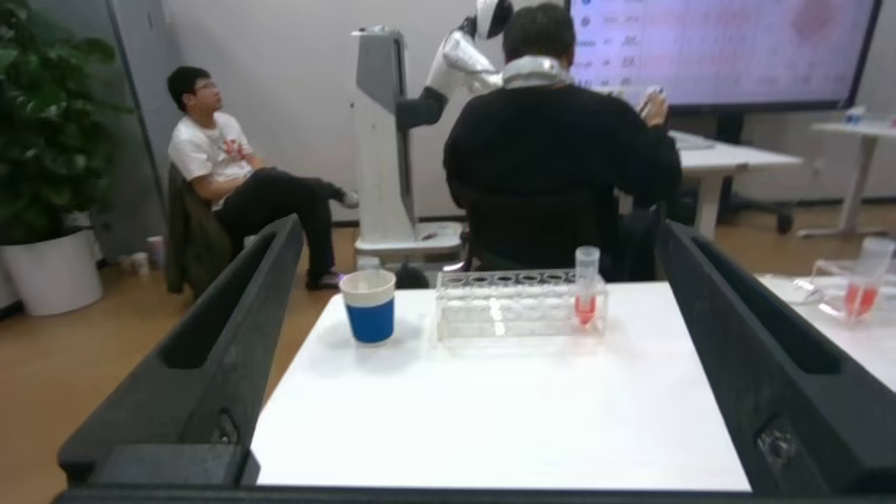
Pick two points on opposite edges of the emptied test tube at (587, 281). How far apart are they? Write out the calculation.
Physical size ≈ 11.4 cm
Endpoints: (586, 325), (589, 247)
Size in pixels = √((589 − 586)² + (325 − 247)²) = 78 px
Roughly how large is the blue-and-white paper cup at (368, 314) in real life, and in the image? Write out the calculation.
Physical size ≈ 10.6 cm
Endpoints: (368, 270), (368, 343)
Size in pixels = 343 − 270 = 73 px
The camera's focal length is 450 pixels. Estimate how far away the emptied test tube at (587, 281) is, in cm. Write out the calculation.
Depth = focal length × physical size ÷ size in pixels = 450 × 11.4 ÷ 78 = 65.8 cm
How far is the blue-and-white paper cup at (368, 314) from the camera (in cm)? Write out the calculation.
Depth = focal length × physical size ÷ size in pixels = 450 × 10.6 ÷ 73 = 65.3 cm
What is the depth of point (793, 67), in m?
2.903
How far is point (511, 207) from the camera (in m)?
1.277
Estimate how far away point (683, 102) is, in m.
3.028
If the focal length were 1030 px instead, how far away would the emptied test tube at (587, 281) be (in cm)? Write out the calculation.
Depth = focal length × physical size ÷ size in pixels = 1030 × 11.4 ÷ 78 = 150.5 cm
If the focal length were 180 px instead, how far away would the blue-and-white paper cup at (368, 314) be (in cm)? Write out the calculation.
Depth = focal length × physical size ÷ size in pixels = 180 × 10.6 ÷ 73 = 26.1 cm
